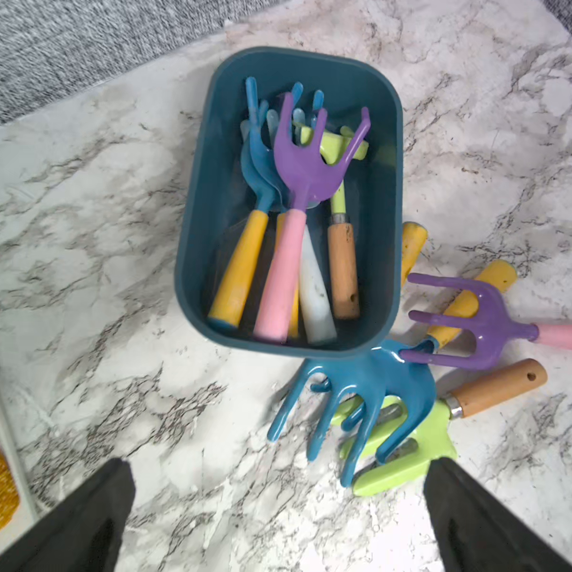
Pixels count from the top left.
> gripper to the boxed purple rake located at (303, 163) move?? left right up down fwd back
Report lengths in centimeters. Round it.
2 to the right, 6 up, 21 forward
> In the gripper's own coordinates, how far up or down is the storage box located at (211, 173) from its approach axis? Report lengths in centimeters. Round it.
5 up
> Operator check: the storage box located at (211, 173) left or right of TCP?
left
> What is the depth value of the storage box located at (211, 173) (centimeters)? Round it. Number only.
26
